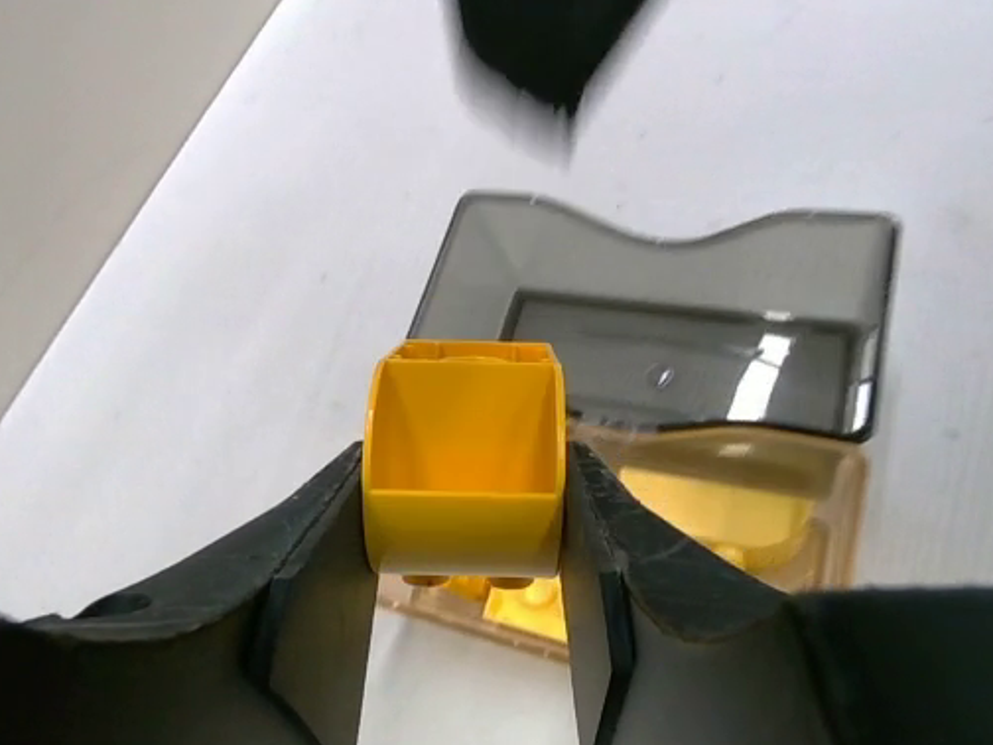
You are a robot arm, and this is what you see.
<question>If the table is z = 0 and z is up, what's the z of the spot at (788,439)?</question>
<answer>It's 63 millimetres up.</answer>
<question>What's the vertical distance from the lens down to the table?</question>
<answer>It's 289 millimetres up.</answer>
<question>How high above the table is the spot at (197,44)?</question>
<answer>Its height is 29 millimetres.</answer>
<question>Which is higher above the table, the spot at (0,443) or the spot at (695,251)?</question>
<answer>It's the spot at (695,251).</answer>
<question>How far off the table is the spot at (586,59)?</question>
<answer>It's 235 millimetres up.</answer>
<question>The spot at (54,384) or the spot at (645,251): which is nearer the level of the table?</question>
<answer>The spot at (54,384) is lower.</answer>
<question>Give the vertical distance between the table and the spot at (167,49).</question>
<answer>It's 43 millimetres up.</answer>
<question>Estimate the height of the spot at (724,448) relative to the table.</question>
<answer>It's 50 millimetres up.</answer>
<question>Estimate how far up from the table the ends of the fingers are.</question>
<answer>The tips are 158 millimetres up.</answer>
